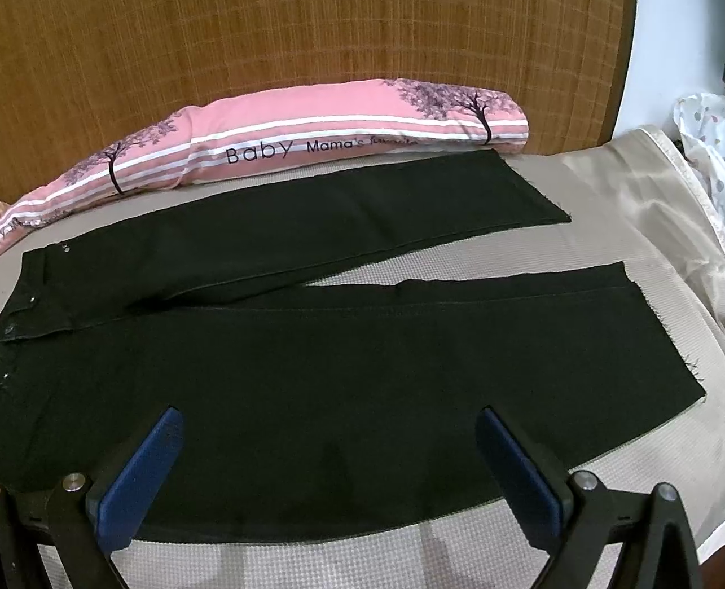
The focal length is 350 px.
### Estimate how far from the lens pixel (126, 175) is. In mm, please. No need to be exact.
419 millimeters.

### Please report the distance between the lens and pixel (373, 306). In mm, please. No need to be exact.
299 millimeters.

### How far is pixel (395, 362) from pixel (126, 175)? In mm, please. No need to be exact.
474 millimeters.

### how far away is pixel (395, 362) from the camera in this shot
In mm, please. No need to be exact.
261 millimeters.

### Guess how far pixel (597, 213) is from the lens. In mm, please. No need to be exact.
429 millimeters.

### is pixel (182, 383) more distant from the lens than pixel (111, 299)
Nope.

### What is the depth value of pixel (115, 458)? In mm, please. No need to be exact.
68 millimeters.

